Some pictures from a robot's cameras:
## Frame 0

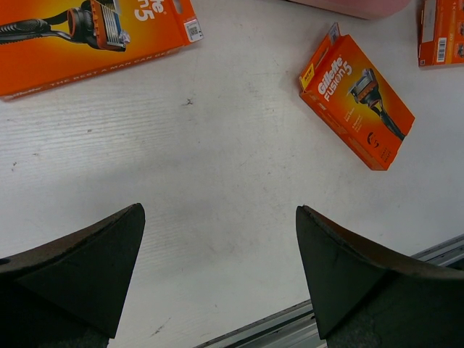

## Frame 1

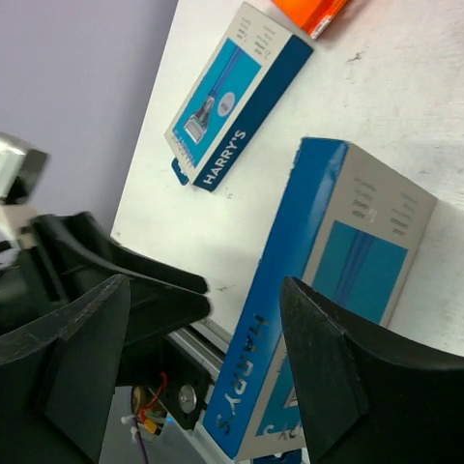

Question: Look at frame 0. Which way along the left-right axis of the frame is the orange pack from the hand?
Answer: right

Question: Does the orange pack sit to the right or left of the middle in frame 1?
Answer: right

